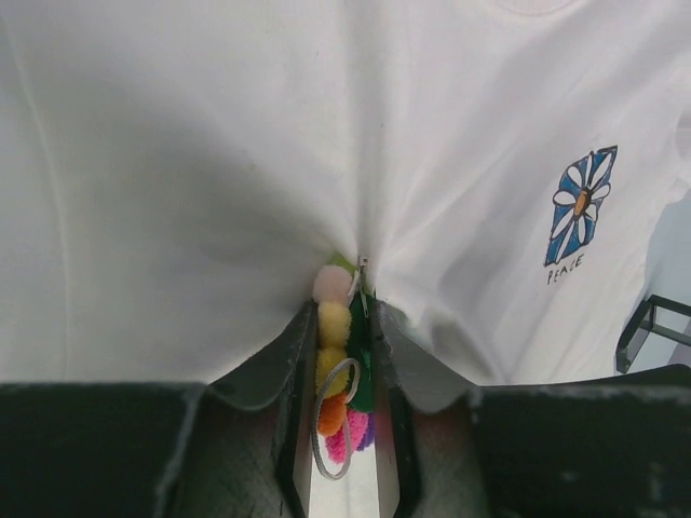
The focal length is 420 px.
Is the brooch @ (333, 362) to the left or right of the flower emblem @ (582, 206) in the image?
left
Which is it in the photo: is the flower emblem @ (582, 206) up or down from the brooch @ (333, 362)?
up
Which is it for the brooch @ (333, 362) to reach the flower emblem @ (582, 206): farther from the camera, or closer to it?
farther
